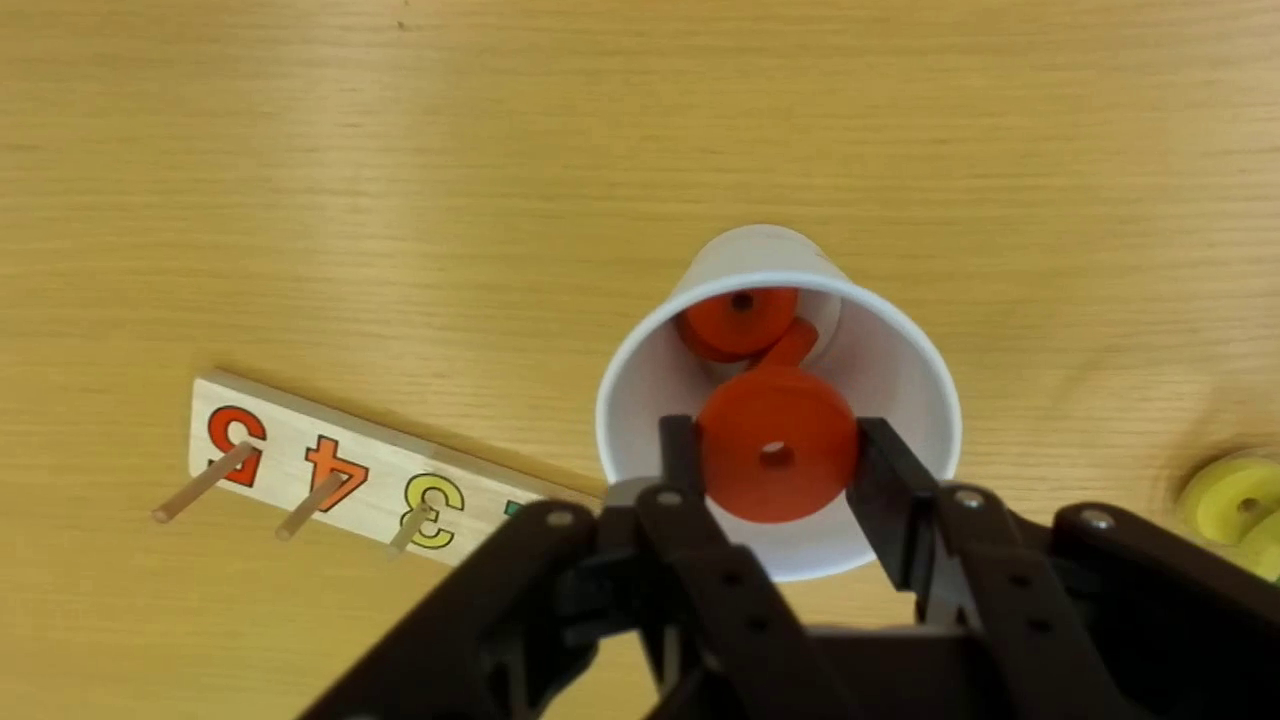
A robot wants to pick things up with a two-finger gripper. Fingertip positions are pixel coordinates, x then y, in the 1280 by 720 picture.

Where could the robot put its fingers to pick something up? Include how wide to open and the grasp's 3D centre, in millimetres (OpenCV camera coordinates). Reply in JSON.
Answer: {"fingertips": [[170, 460], [341, 542]], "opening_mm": 76, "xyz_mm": [-161, 57, 305]}

